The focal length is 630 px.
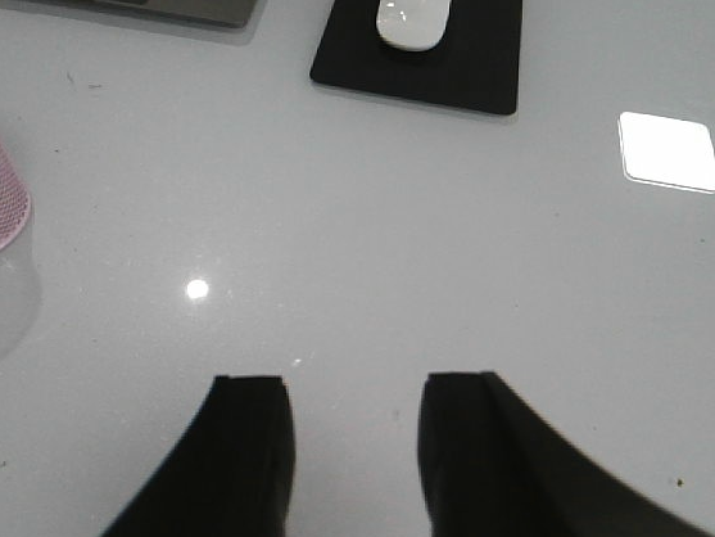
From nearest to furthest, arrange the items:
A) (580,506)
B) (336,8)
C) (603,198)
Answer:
(580,506), (603,198), (336,8)

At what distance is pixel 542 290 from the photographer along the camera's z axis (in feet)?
1.314

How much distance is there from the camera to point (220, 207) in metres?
0.416

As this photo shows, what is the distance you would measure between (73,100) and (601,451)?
420 millimetres

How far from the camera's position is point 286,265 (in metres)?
0.395

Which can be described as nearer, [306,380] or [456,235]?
[306,380]

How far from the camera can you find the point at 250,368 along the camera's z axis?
0.354 meters

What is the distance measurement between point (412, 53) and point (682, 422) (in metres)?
0.336

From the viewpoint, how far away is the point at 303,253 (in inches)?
15.78

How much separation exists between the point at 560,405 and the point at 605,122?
0.812 ft

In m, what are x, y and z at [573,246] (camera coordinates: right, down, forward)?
(0.142, -0.015, 0.423)

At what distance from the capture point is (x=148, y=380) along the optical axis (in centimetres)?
34.4

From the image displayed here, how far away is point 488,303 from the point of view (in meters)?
0.391

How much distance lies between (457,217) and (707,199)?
183 mm

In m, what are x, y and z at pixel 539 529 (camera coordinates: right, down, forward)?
(0.021, 0.030, 0.076)

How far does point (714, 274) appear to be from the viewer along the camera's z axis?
41.9 cm

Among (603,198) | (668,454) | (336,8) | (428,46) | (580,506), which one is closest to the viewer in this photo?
(580,506)

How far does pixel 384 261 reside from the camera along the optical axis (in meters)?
0.403

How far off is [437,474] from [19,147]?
43.1 centimetres

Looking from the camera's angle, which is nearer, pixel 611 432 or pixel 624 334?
pixel 611 432

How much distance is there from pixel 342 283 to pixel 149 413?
0.133 m

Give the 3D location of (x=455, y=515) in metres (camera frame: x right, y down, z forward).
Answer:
(0.012, 0.031, 0.082)

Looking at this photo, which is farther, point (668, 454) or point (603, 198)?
point (603, 198)
